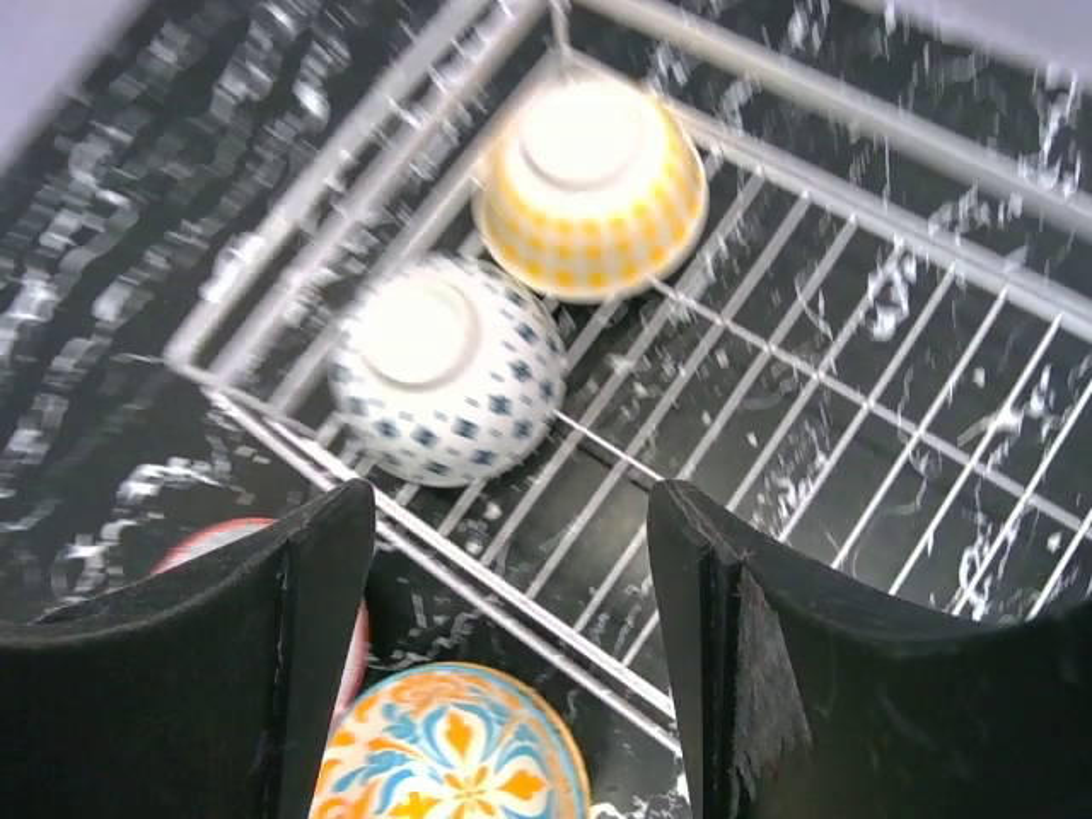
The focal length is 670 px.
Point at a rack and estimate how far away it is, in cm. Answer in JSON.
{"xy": [471, 34], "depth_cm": 45.0}
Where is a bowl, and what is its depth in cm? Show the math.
Position in the image: (449, 354)
Edges: (352, 431), (546, 312)
Size in the image = √((546 − 352)² + (431 − 312)²) = 228 px
Physical size ≈ 10.5 cm
Distance = focal length × physical size / size in the image = 670 × 10.5 / 228 = 30.9 cm
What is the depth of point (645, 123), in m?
0.310
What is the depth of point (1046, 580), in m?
0.329
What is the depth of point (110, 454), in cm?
40.6
